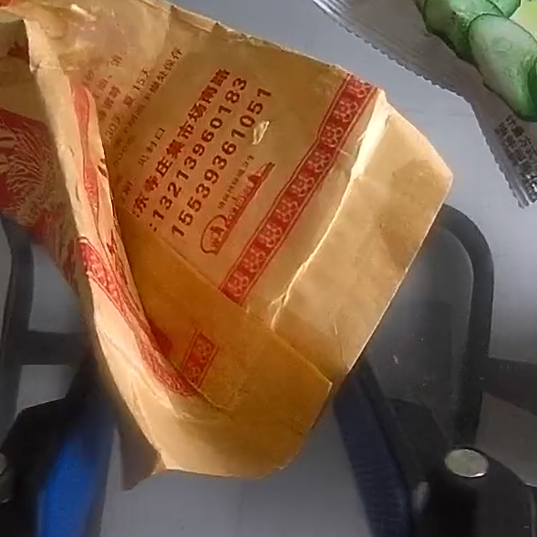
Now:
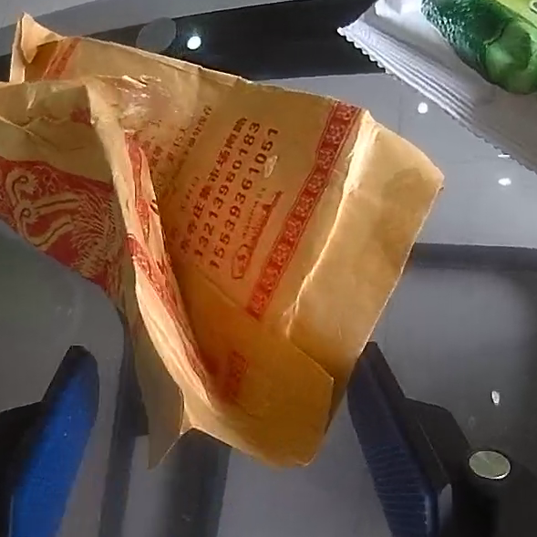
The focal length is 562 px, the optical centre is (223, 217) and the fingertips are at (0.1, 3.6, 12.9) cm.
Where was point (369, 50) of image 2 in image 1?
out of view
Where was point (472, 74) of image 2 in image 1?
out of view
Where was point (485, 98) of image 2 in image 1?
out of view
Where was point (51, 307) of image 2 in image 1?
out of view
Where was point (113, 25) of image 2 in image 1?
out of view
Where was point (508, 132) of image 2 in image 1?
[383, 30]
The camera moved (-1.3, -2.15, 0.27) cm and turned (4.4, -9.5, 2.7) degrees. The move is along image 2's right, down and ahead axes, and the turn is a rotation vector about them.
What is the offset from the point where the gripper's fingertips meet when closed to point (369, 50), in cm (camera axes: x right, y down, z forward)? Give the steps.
Same point in image 1: out of view, so can't triangulate
Estimated depth ≈ 15.4 cm
Right of the camera ≈ 4.2 cm
Down from the camera ≈ -4.8 cm
Offset = (right, down, depth) − fingertips = (4.2, -4.8, 15.4) − (0.1, 3.6, 12.9) = (4.1, -8.4, 2.5) cm
Is that point where the fingertips would close? no
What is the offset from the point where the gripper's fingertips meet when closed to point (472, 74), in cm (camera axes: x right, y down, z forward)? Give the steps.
Same point in image 1: out of view, so can't triangulate
Estimated depth ≈ 14.5 cm
Right of the camera ≈ 7.1 cm
Down from the camera ≈ -4.1 cm
Offset = (right, down, depth) − fingertips = (7.1, -4.1, 14.5) − (0.1, 3.6, 12.9) = (7.0, -7.7, 1.6) cm
Is that point where the fingertips would close? no
